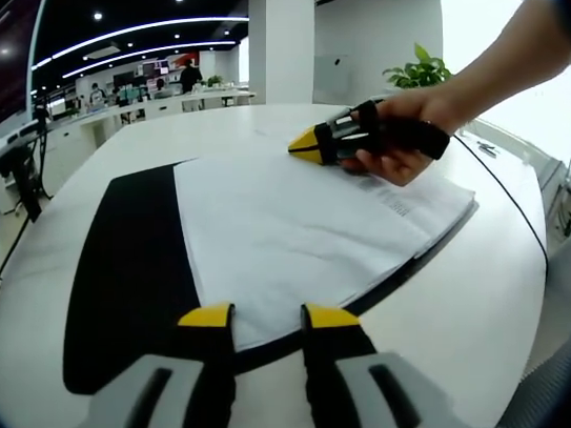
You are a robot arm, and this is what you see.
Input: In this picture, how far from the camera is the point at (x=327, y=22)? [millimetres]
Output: Depth: 2636 millimetres.
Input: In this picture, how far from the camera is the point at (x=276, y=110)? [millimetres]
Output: Depth: 793 millimetres.
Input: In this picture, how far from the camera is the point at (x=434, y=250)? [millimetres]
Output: Depth: 172 millimetres.
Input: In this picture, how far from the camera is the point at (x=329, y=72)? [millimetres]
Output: Depth: 2973 millimetres.
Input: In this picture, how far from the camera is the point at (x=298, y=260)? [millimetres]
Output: Depth: 159 millimetres.
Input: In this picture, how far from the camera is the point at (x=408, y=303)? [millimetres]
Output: Depth: 129 millimetres.
